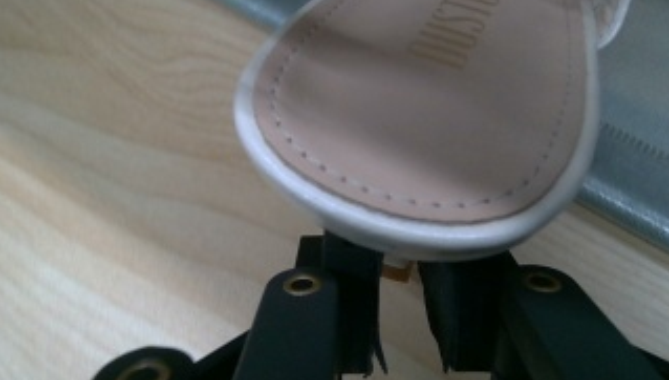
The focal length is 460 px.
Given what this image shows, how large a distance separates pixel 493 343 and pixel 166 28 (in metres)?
0.161

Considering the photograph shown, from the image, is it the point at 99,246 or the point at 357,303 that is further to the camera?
the point at 99,246

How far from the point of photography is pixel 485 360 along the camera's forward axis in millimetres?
78

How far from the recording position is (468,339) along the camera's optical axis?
0.253 ft

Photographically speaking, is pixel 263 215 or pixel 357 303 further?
pixel 263 215

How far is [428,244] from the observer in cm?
6.8

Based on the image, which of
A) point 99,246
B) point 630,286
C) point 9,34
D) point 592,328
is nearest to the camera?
point 592,328

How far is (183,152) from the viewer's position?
15.7 cm

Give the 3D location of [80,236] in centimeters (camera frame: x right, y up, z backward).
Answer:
(-8.2, -1.5, -15.1)

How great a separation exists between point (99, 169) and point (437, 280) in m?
0.126

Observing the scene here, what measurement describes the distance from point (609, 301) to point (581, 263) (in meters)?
0.012

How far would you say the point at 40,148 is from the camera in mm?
164

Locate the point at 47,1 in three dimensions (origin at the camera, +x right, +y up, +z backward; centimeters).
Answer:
(-11.7, 7.7, -18.7)

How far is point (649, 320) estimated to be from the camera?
12.3 cm

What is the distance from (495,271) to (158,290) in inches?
4.14

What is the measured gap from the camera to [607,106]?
0.144 metres

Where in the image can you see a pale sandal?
[437,91]

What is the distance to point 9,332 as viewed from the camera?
0.143 m
